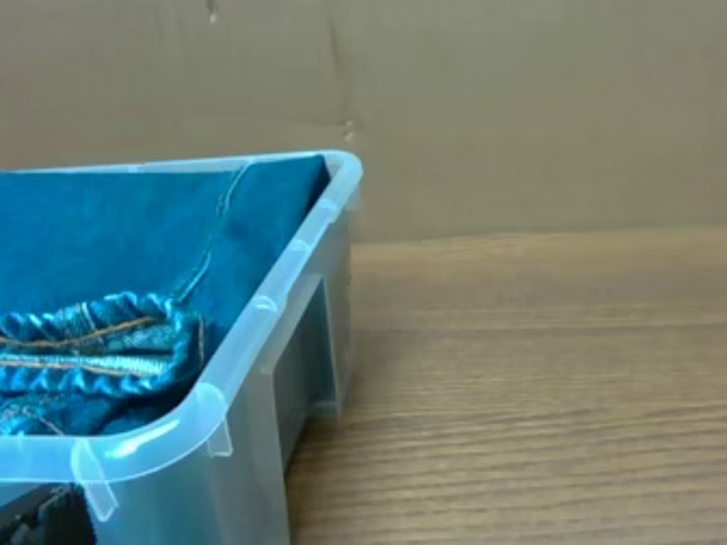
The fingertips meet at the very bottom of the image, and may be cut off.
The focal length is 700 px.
Left/right offset of the tub at pixel 228,407 with respect to the end effector?
Answer:
Something like 0.059m left.
What is the remaining forward travel for the fingers to reach the tub at pixel 228,407?
Answer:
About 0.108m, forward only.
